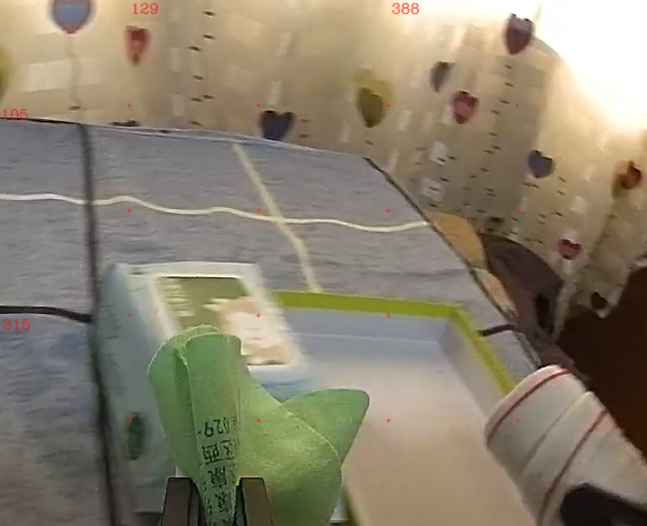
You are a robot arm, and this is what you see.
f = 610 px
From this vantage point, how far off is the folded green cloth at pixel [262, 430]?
138 millimetres.
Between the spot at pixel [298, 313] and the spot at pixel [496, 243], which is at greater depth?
The spot at pixel [496, 243].
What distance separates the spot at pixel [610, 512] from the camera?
175 millimetres.
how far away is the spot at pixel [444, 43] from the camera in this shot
730 millimetres.
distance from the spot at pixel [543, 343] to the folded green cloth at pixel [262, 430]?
870 millimetres.
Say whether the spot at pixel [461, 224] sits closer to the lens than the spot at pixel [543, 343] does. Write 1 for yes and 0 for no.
1
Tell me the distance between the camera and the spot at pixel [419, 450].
359 millimetres.
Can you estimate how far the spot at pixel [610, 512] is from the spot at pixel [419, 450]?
191 millimetres.
